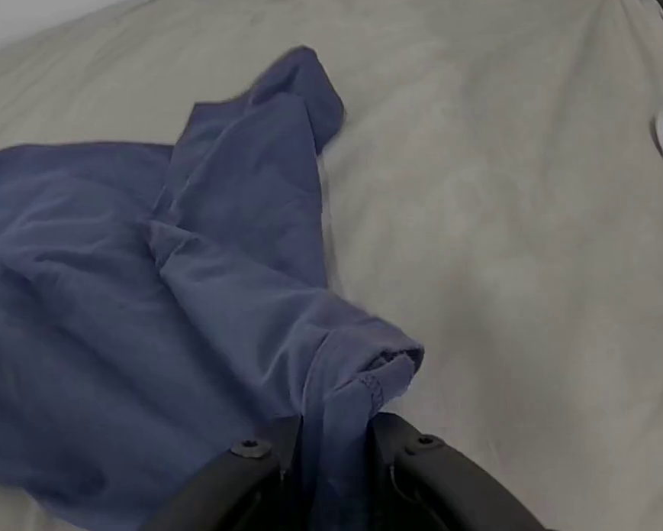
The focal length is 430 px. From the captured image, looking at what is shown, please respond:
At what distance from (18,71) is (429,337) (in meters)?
0.879

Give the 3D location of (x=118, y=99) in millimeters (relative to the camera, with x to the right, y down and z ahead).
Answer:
(-244, -184, 431)

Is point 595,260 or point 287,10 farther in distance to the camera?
point 287,10

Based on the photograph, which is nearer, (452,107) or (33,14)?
(452,107)

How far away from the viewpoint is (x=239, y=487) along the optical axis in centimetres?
7.6

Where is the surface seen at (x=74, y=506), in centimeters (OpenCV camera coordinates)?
(-12.4, 11.9, 16.7)

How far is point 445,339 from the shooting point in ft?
0.683

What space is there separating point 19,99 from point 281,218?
1.863 feet

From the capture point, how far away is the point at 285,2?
21.17 inches

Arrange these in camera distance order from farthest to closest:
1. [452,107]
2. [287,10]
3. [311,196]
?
[287,10], [452,107], [311,196]

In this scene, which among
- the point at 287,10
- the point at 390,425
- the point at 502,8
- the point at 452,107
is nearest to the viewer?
the point at 390,425

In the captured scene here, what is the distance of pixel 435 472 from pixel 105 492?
0.170 metres

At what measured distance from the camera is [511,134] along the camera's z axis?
0.283 metres

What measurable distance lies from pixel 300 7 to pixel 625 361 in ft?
1.793

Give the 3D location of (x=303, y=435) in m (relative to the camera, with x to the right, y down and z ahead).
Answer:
(-0.007, 0.044, 0.107)

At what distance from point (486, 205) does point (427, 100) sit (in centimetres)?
11.9

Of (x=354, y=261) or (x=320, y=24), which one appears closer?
(x=354, y=261)

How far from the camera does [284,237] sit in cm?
24.1

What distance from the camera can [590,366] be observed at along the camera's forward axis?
183 millimetres

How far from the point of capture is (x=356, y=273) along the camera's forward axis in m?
0.242

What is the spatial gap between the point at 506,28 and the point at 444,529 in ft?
1.491

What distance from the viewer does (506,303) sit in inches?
8.37

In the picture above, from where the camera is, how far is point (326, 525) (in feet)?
0.333
